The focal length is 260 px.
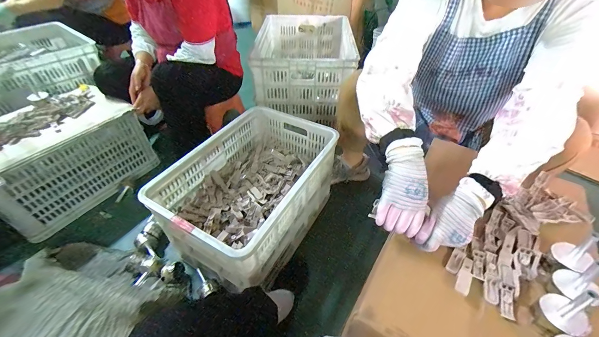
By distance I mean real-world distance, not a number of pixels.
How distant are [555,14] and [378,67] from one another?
1.147 ft

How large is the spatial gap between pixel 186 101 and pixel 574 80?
4.438ft

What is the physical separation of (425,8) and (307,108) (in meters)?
0.745

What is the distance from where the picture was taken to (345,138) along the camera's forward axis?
3.538 feet

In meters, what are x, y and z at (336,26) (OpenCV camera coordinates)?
(0.234, -0.890, 1.654)

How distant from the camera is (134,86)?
3.475 ft

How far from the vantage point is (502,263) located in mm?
505

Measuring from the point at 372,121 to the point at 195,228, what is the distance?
0.467 meters

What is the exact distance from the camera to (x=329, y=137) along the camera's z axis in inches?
36.60

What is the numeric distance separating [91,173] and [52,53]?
2.451 feet

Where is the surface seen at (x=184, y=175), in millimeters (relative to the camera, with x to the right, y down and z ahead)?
(-359, 20, 821)

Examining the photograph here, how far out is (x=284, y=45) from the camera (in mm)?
1688

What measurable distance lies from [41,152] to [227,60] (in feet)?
2.579

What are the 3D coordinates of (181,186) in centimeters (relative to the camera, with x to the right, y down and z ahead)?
(-37.4, 5.8, 83.5)

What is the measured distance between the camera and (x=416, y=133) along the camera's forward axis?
0.885 metres

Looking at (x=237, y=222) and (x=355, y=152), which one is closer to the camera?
(x=237, y=222)

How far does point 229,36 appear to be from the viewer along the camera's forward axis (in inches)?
47.23

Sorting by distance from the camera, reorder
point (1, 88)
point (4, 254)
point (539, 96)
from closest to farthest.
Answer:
point (539, 96) → point (4, 254) → point (1, 88)

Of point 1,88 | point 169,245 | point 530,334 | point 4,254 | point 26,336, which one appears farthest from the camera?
point 1,88

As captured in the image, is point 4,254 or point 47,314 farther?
point 4,254

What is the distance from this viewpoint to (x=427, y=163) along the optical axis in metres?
0.737

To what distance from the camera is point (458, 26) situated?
2.028ft

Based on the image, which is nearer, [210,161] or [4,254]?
[210,161]
